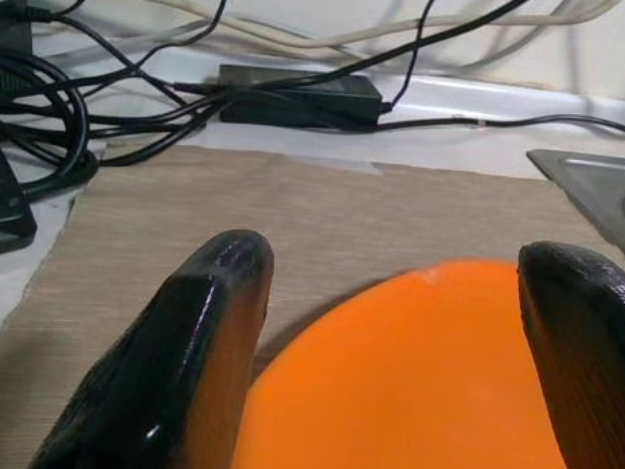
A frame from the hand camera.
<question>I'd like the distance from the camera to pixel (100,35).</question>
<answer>0.417 m</answer>
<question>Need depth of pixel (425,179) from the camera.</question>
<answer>0.396 m</answer>
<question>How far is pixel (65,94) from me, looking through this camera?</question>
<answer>0.318 m</answer>
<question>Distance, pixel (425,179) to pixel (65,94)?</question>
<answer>0.241 m</answer>
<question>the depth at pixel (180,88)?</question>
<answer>0.446 m</answer>
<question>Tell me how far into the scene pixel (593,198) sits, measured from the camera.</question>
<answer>0.413 m</answer>
